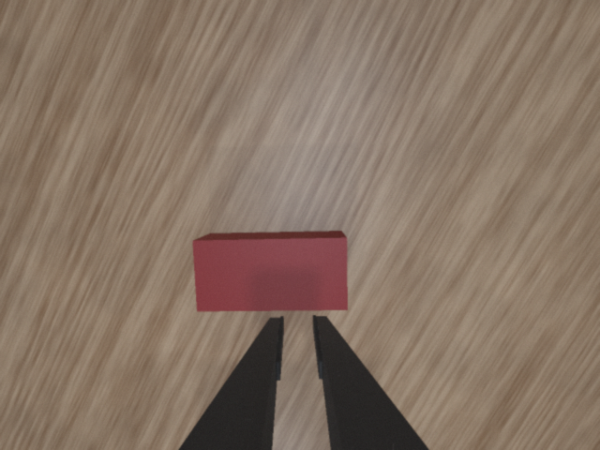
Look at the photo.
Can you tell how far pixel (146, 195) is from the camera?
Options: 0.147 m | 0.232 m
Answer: 0.232 m
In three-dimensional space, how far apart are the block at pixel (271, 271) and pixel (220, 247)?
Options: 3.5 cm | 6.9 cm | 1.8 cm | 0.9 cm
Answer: 3.5 cm
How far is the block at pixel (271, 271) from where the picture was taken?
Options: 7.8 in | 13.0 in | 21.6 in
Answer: 7.8 in
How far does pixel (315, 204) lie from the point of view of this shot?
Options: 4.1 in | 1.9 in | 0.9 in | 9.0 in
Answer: 9.0 in
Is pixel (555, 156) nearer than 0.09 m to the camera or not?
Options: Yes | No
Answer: No
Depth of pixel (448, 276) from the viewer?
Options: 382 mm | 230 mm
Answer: 230 mm
